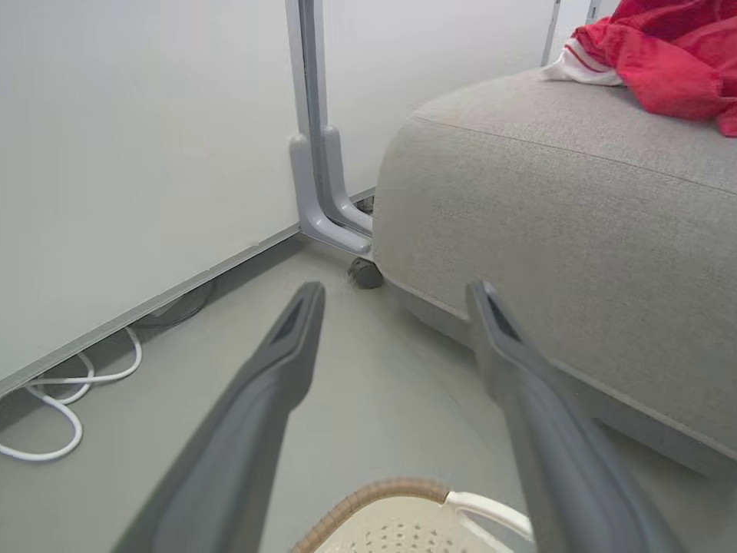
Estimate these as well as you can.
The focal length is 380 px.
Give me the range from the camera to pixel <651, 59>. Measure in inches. ~12.8 in
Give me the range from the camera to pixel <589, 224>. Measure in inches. ~12.1 in
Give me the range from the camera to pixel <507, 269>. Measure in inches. ~14.9 in
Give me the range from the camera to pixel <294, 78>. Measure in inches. ~23.7 in
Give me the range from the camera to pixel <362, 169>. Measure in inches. ~32.5 in
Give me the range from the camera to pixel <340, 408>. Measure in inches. ~19.9 in
